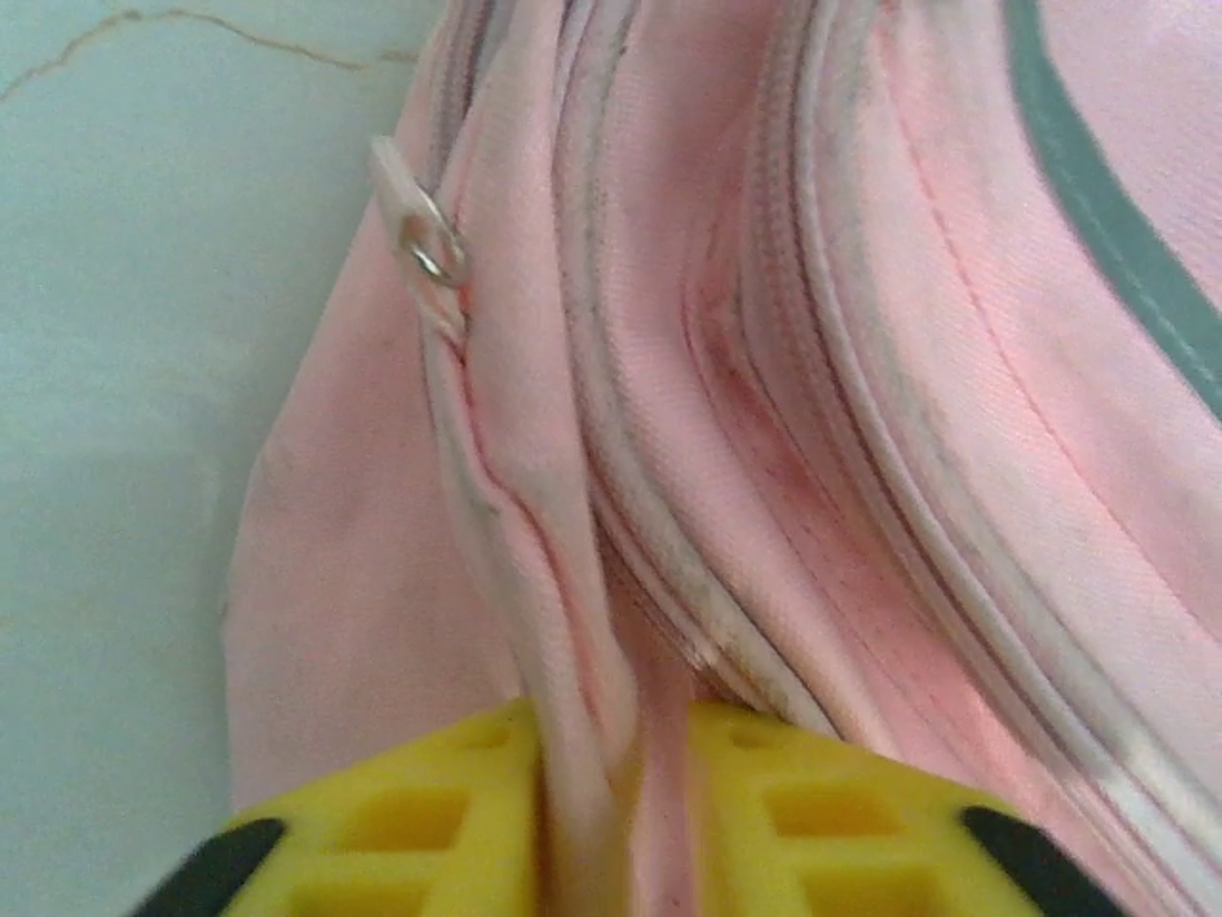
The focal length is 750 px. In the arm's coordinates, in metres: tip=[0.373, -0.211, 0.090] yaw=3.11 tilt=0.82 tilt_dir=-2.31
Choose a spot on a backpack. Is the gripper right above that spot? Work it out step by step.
Backpack: at (760, 363)
Spot straight below the gripper: (626, 733)
Offset right in the picture ≈ 0.012 m
Offset up in the picture ≈ 0.045 m
Picture right, in the arm's axes = (cos(yaw), sin(yaw)) = (cos(3.11), sin(3.11)) = (-1.000, 0.032)
Picture up, in the arm's axes = (-sin(yaw), cos(yaw)) = (-0.032, -1.000)
Move = offset right × picture right + offset up × picture up = 0.012 × (-1.000, 0.032) + 0.045 × (-0.032, -1.000) = (-0.013, -0.045) m
Target = tip + move = (0.373, -0.211) + (-0.013, -0.045) = (0.360, -0.256) m
Length of the move = √((-0.013)² + (-0.045)²) = 0.047 m
Lined up (within 0.02 m)? 0.047 ≥ 0.02, so no
